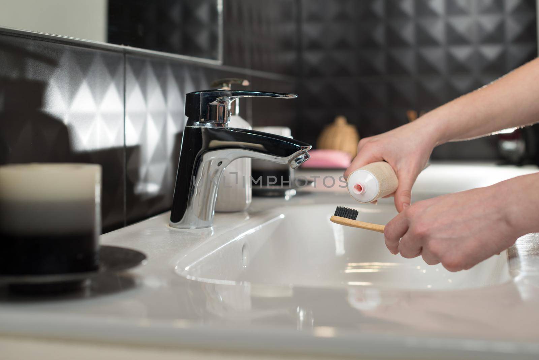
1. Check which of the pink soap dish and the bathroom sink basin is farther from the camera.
pink soap dish
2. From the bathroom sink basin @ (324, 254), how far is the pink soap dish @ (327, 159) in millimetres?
530
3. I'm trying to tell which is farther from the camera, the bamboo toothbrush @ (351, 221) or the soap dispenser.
soap dispenser
